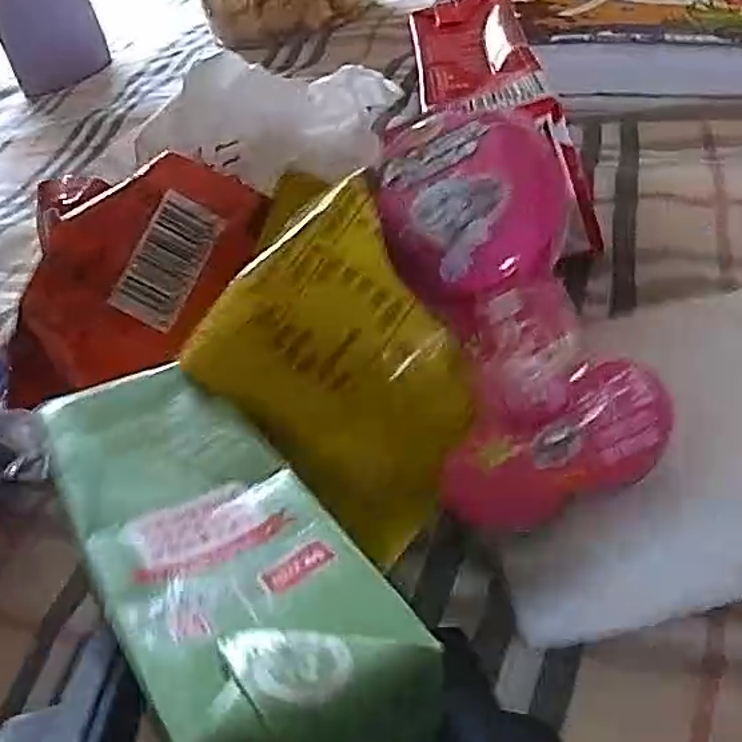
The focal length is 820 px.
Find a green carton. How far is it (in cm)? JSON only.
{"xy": [256, 613], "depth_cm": 9.6}
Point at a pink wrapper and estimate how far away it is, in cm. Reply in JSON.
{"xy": [497, 319], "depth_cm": 12.7}
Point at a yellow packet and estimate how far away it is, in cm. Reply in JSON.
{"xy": [336, 346], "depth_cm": 13.0}
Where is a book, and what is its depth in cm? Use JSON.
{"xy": [697, 19], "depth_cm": 24.3}
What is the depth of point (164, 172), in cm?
17.6
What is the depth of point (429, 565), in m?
0.149
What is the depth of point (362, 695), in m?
0.087
